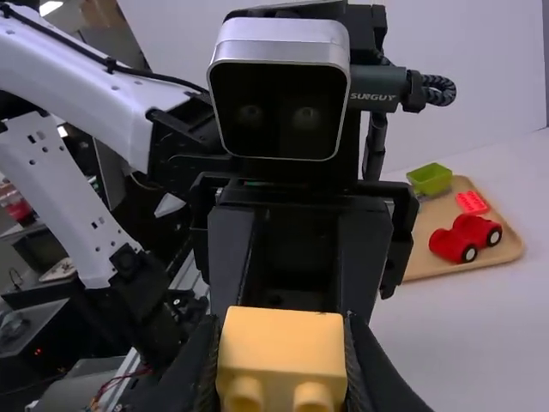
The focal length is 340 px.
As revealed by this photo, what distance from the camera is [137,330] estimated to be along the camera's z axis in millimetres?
421

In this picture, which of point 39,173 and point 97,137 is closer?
point 97,137

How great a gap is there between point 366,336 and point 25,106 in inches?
15.42

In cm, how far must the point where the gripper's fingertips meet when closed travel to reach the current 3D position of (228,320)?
1.9

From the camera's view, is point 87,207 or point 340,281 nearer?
point 340,281

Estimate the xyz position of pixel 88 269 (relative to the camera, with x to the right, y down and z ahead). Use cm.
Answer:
(-20.9, 6.6, 37.3)

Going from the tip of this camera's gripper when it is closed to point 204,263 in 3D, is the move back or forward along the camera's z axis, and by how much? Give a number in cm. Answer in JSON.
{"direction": "forward", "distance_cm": 4.1}

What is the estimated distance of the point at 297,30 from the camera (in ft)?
0.325

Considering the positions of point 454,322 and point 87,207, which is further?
point 454,322

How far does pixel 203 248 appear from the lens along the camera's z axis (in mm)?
137

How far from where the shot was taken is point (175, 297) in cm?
56.3

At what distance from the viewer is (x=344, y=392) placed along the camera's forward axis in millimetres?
56

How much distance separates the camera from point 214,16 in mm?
685

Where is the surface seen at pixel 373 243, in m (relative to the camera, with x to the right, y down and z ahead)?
(0.036, 0.012, 0.122)

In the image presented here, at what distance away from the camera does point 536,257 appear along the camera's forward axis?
0.437m

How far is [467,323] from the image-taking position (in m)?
0.394

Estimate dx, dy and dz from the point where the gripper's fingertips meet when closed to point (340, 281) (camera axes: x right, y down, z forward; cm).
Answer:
(2.1, -1.1, 1.9)

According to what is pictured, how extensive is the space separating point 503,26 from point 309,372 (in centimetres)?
80.7

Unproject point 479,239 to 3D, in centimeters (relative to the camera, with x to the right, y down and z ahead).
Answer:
(28.5, 4.2, 46.8)

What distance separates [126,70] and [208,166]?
115mm

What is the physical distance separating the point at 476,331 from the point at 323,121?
0.381 meters

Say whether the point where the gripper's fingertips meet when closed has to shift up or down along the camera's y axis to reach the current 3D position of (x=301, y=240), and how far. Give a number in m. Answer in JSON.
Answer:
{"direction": "up", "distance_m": 0.022}

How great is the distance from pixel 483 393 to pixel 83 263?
0.435 meters

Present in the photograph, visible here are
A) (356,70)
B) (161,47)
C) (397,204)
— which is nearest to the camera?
(356,70)

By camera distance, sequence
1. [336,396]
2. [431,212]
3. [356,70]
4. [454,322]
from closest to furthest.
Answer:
[336,396] → [356,70] → [454,322] → [431,212]

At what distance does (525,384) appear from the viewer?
1.040ft
